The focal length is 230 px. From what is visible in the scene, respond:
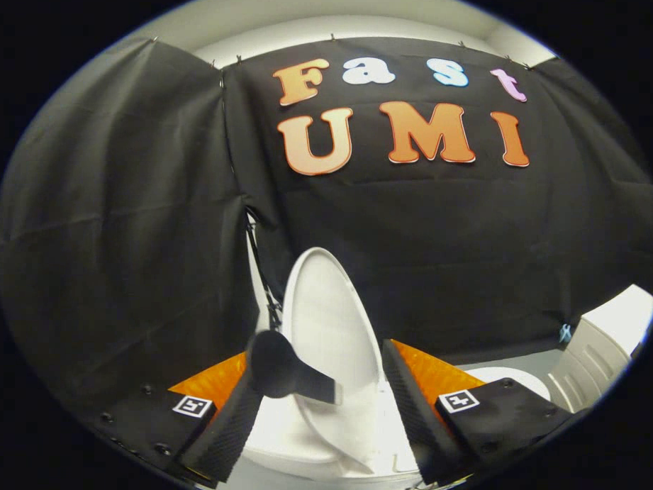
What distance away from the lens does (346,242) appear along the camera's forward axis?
3.345 ft

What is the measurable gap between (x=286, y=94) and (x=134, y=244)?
998 mm

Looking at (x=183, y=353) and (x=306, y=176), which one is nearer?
(x=183, y=353)

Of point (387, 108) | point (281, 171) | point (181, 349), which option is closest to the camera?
point (181, 349)

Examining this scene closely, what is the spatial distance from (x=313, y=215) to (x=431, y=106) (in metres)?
0.791

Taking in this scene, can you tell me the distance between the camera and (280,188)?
1043 millimetres

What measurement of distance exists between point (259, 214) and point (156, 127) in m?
0.703

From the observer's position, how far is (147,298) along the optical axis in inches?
23.98

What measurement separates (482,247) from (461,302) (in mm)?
316

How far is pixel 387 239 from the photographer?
966 mm

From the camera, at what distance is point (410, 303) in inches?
40.04

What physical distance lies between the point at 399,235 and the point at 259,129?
0.887m

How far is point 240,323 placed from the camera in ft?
3.281

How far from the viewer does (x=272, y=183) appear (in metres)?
1.065

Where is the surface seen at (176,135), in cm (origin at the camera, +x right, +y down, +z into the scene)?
(-63.2, -54.5, 72.7)

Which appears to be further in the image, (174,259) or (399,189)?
(399,189)

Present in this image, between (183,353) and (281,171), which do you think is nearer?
(183,353)

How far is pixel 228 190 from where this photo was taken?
3.325ft

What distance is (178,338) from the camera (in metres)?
0.689

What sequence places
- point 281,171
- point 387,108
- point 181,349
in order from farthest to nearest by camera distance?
point 281,171 → point 387,108 → point 181,349

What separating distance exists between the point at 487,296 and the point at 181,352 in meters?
1.378

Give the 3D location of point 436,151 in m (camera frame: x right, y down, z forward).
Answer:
(0.452, -0.451, 0.816)

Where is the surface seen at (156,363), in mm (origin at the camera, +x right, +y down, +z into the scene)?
(-623, 480, 561)
